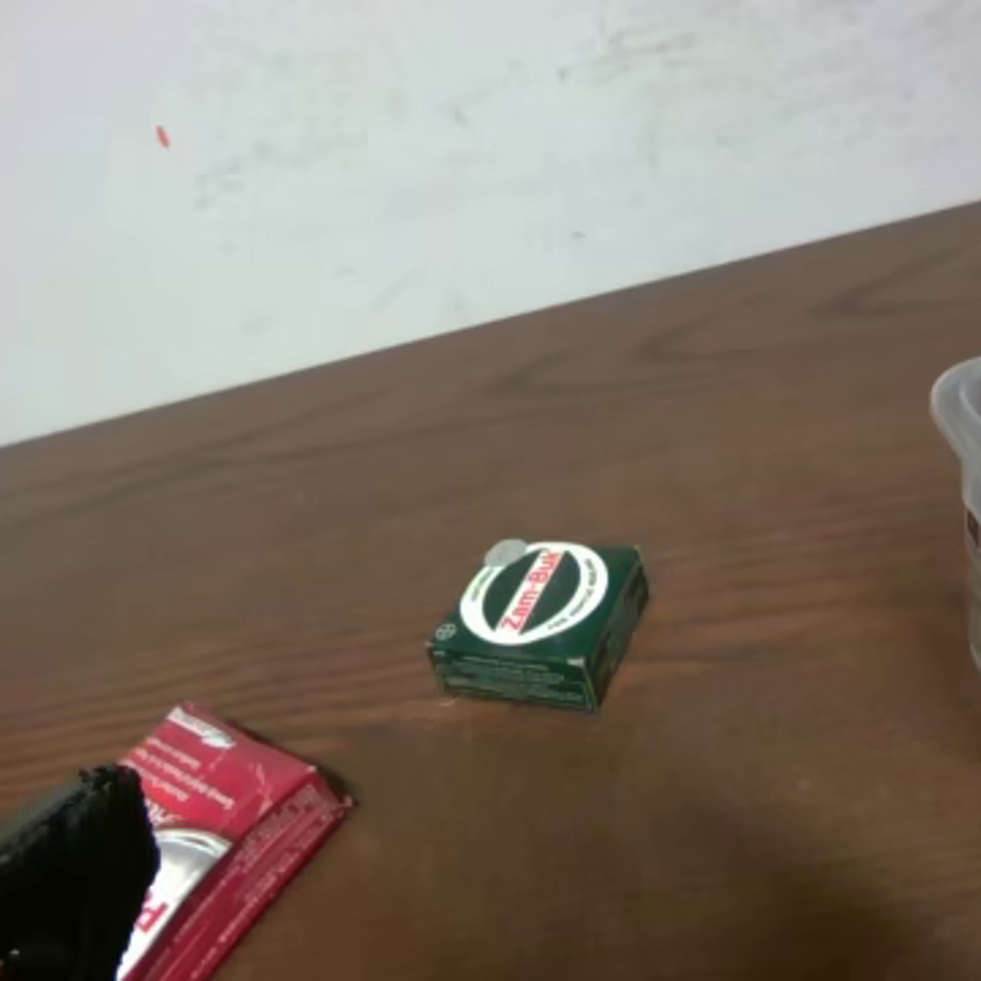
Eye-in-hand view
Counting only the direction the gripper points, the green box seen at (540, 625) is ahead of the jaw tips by 190 mm.
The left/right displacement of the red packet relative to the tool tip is 98 mm left.
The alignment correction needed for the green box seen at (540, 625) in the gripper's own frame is 2 mm left and 108 mm down.
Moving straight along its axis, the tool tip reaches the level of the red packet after 119 mm.
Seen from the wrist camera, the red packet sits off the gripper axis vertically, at 134 mm down.
